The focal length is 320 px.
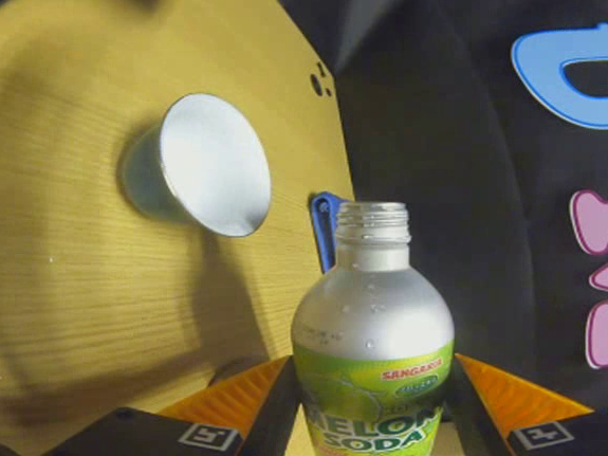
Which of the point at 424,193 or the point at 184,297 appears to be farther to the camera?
the point at 424,193

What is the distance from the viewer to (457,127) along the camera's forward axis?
0.45 meters

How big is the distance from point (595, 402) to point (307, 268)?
53.5 cm

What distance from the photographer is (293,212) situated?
0.31 meters

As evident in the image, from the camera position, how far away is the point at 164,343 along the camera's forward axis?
0.13 m

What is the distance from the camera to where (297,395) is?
126mm

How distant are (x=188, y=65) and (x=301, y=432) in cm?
32.6

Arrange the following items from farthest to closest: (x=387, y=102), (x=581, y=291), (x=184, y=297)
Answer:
(x=387, y=102), (x=581, y=291), (x=184, y=297)

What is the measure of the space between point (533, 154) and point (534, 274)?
21.0 cm

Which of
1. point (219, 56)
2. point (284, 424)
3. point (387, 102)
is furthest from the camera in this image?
point (387, 102)

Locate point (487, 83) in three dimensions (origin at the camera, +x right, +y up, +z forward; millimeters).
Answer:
(288, 291, 416)

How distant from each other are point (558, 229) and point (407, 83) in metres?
0.38

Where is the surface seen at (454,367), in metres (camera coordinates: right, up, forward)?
(0.064, -0.070, 0.117)

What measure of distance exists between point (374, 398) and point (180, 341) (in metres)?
0.10

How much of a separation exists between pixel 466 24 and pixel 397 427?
0.69m

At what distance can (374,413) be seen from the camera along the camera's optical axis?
0.314 feet

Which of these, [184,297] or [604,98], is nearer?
[184,297]

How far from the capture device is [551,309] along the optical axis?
0.35 m

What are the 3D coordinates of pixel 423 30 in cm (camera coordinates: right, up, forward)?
(20.1, 45.6, 47.5)

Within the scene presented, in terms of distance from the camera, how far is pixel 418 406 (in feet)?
0.32

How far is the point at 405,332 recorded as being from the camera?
97mm

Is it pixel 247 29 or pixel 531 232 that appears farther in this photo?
pixel 531 232

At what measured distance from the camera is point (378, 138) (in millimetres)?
523
